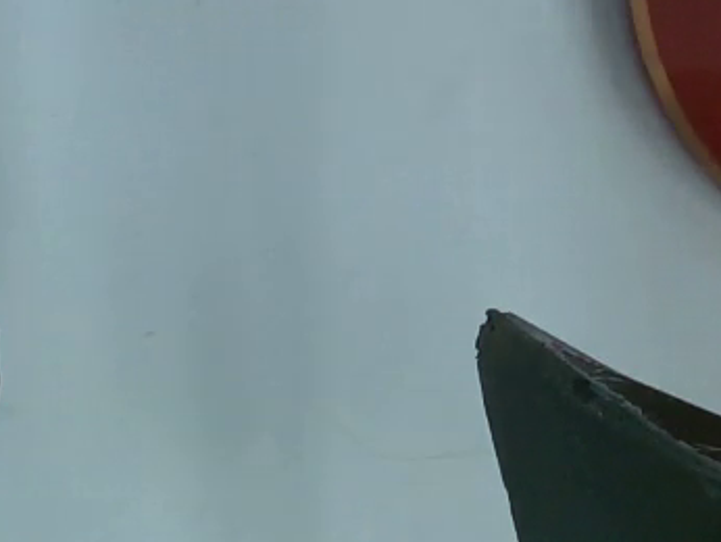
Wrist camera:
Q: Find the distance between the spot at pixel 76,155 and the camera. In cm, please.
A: 37.9 centimeters
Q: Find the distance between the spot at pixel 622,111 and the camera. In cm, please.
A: 43.3 centimeters
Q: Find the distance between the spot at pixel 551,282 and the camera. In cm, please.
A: 42.7 centimeters
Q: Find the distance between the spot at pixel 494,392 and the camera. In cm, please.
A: 14.7 centimeters
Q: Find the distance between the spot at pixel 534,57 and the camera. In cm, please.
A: 42.4 centimeters
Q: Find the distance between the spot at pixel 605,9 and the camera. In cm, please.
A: 43.1 centimeters
